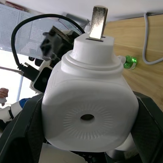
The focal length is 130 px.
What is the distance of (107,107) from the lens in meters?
0.074

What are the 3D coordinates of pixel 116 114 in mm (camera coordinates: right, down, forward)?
(20, 19, 77)

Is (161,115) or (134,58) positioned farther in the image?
(134,58)

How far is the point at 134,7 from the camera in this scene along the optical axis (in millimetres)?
445

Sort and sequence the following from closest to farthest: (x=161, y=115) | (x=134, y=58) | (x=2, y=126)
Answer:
(x=161, y=115) → (x=2, y=126) → (x=134, y=58)

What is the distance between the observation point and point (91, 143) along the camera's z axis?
89mm

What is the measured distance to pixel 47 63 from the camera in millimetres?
204

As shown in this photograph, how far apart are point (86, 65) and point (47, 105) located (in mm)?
30

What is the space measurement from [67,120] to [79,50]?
41 millimetres

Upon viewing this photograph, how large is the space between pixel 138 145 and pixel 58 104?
0.053 meters

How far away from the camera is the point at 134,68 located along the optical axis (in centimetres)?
46.2

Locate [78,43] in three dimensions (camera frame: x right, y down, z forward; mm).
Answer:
(-2, -21, 71)

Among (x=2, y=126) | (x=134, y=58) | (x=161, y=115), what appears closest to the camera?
(x=161, y=115)

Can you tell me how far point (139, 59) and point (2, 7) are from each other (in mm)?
1223

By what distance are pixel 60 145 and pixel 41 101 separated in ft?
0.108

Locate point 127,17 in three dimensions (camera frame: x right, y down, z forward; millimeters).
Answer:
(197, -273, 571)

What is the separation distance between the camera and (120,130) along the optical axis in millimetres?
84

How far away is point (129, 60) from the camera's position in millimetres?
453

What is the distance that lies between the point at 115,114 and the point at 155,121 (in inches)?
0.78

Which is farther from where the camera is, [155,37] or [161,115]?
[155,37]

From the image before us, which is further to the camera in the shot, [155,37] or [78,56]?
[155,37]

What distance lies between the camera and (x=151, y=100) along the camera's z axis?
80mm

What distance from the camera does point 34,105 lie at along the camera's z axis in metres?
0.076
